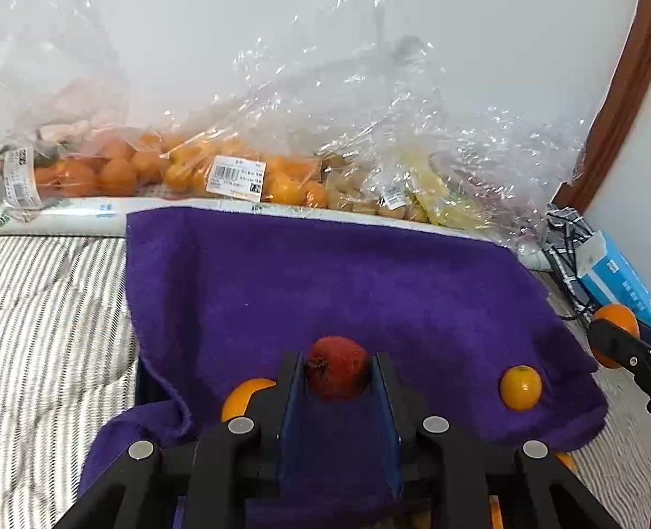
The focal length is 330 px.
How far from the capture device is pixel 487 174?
341mm

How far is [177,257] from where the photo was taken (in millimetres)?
201

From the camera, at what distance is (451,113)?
32.8cm

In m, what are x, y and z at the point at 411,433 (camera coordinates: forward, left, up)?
(0.075, -0.022, -0.043)

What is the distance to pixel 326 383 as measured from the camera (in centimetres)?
11.6

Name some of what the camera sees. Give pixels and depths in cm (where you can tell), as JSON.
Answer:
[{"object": "small dark-red round fruit", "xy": [337, 368], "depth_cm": 11.6}, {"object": "striped bed", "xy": [13, 335]}]

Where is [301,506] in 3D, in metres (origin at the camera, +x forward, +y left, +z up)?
(0.113, 0.011, -0.103)

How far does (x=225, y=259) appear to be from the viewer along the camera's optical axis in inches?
9.25

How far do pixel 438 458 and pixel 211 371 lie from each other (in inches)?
5.81

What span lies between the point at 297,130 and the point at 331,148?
4.1cm

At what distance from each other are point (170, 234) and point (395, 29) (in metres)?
0.335

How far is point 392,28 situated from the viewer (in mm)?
312

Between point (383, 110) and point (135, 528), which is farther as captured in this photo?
point (383, 110)

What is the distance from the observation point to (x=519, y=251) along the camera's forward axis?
0.323 meters

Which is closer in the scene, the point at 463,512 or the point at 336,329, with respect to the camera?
the point at 463,512

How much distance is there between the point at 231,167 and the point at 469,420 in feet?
0.958

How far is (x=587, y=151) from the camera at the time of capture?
1.621 feet

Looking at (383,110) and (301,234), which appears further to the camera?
(383,110)
